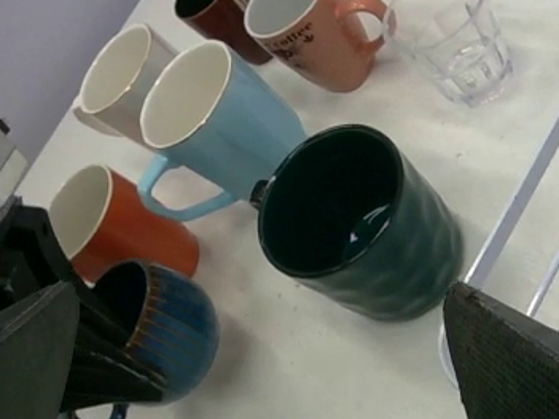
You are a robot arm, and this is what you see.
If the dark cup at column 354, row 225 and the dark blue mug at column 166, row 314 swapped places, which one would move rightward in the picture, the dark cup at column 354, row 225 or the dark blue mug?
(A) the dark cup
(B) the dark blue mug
(B)
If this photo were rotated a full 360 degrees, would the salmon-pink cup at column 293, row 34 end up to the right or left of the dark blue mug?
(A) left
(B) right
(B)
